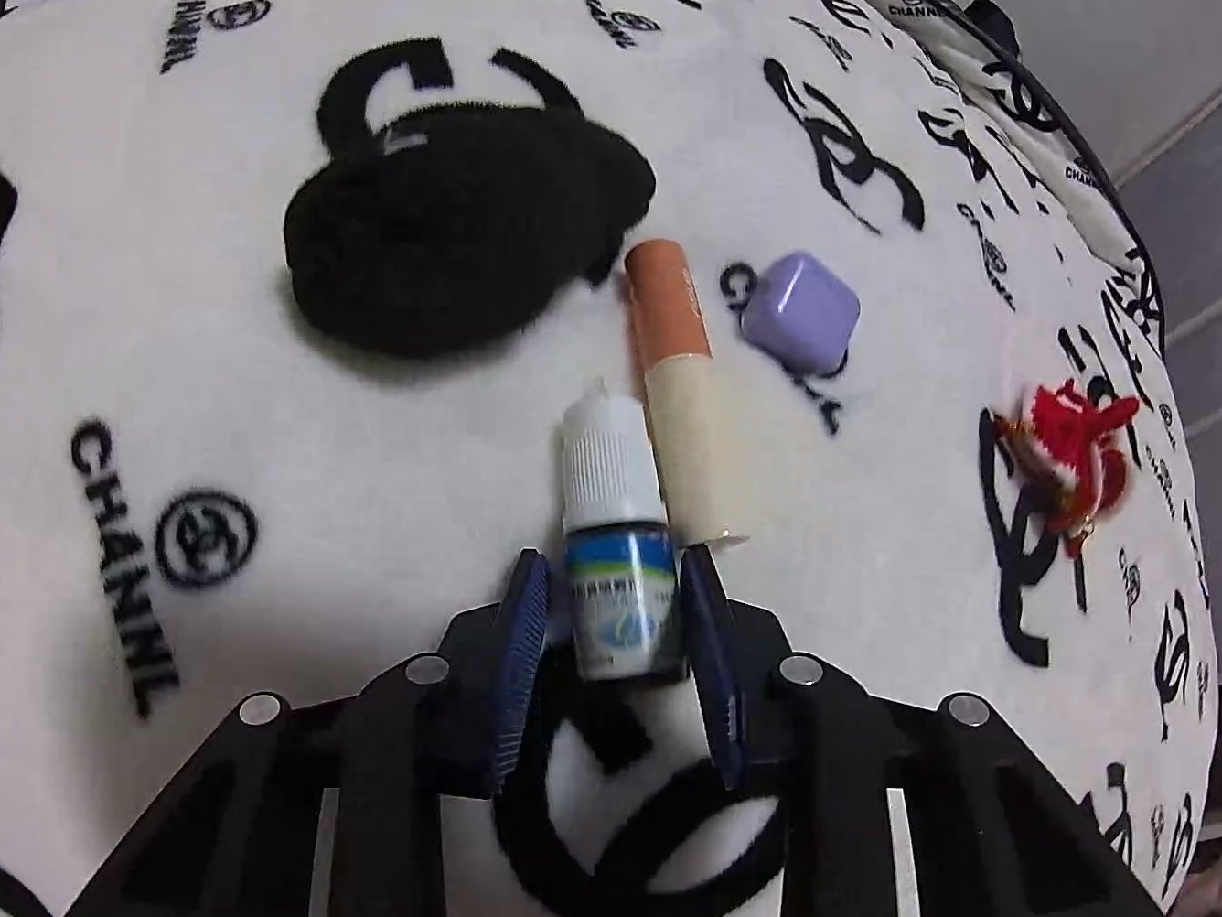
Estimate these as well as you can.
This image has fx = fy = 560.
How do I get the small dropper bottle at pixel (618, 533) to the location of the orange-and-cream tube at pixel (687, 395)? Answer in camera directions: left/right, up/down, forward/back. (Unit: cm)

1.6 cm right, 2.8 cm up, 2.0 cm forward

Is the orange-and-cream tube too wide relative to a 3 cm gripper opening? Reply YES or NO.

NO

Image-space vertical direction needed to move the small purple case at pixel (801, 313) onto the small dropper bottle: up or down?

down

